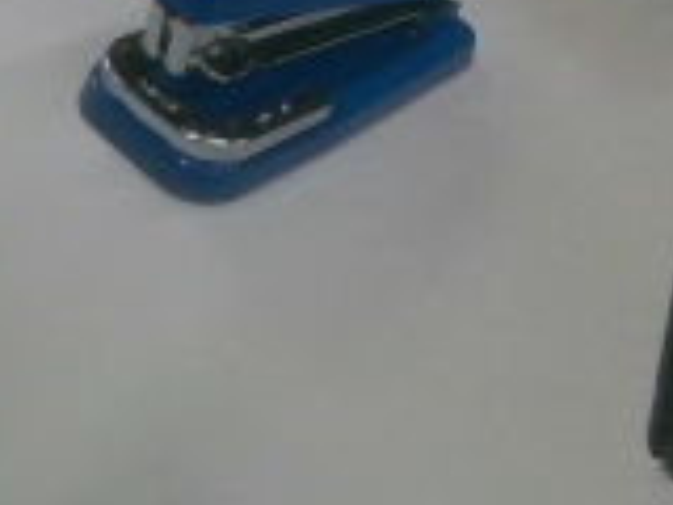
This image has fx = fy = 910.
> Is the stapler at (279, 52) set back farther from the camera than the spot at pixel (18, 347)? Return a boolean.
True
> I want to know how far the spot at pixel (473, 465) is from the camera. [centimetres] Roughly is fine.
Close to 20 centimetres.
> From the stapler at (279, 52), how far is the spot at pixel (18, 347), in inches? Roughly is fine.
About 4 inches, straight-line.
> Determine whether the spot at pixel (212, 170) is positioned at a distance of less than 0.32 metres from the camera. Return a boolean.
True
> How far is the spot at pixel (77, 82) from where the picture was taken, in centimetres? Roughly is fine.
That's 25 centimetres.
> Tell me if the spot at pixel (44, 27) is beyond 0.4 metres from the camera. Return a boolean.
False
